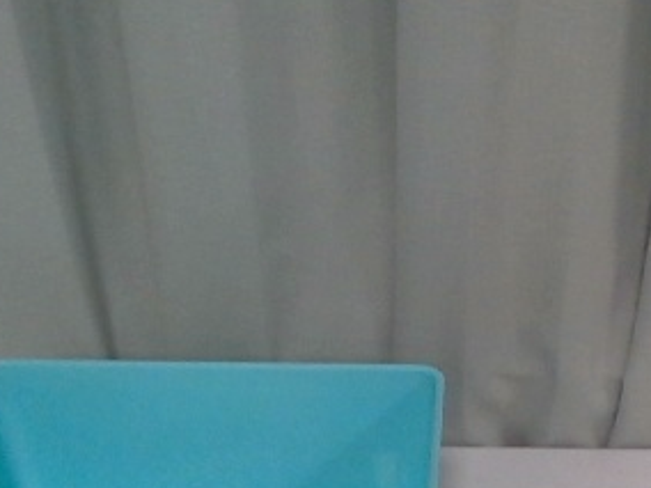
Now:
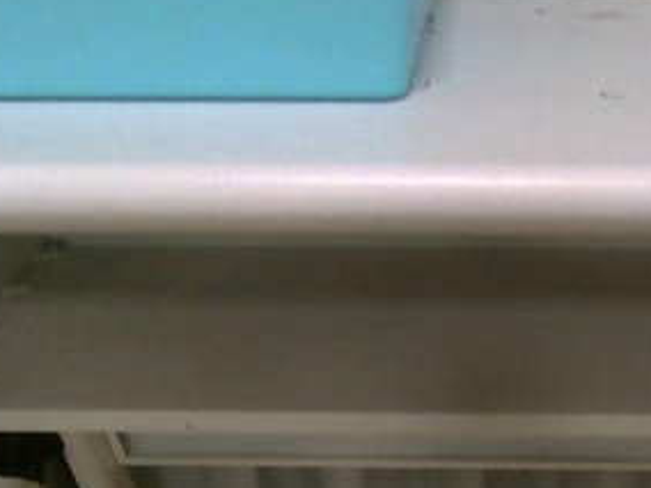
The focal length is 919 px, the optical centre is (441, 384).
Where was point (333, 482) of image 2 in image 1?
out of view
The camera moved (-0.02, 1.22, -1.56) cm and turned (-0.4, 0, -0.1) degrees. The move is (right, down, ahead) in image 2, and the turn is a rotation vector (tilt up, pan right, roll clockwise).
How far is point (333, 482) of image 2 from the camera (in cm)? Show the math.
Match in image 1: out of view, so can't triangulate
Depth ≈ 84.0 cm
